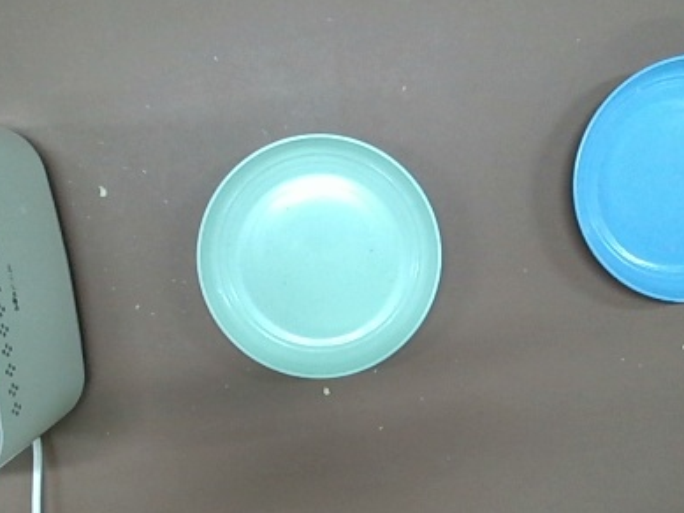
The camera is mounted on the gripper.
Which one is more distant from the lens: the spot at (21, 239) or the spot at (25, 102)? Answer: spot at (25, 102)
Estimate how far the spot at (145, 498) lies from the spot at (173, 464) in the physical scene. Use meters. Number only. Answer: 0.041
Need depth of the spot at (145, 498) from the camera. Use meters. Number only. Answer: 0.589
